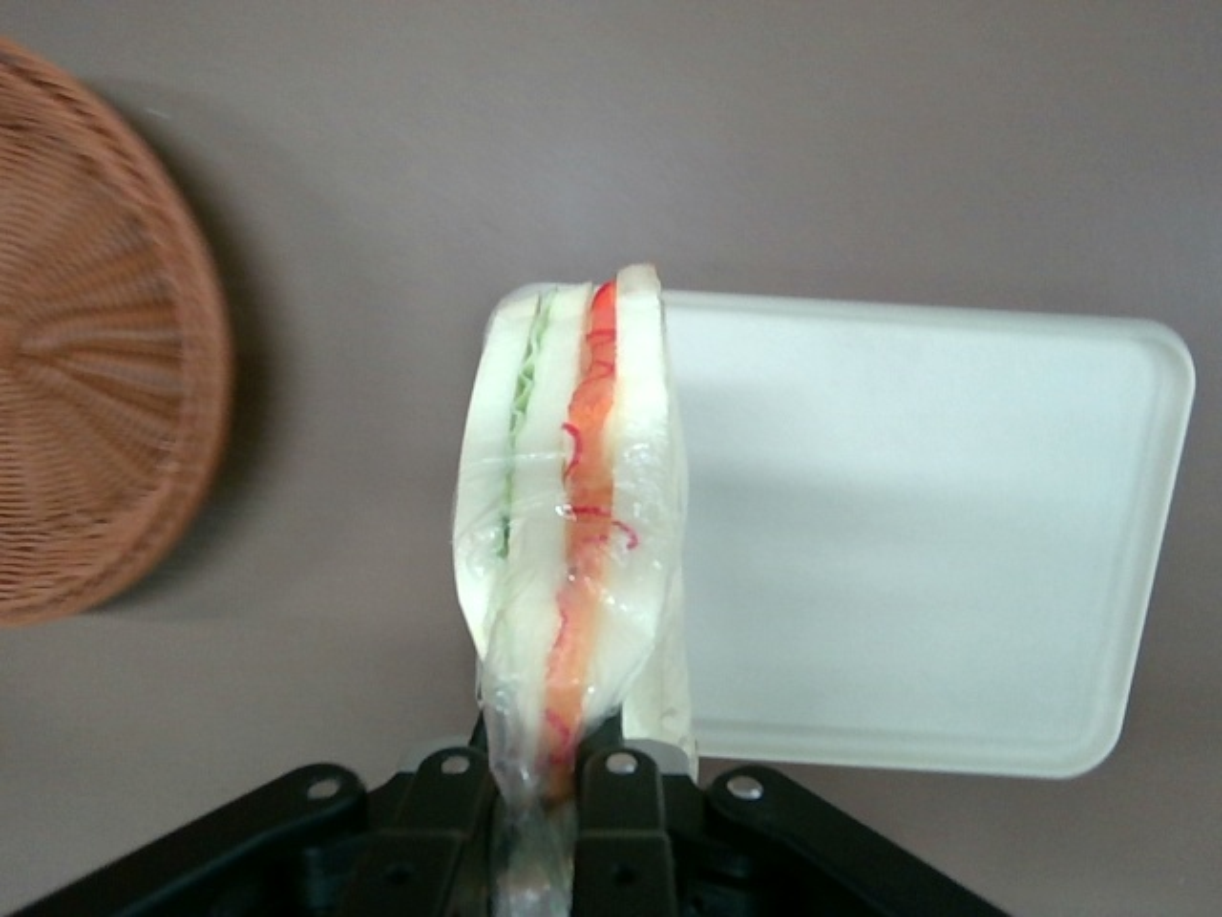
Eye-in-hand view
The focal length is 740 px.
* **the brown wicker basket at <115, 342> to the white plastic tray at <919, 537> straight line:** 45.1 centimetres
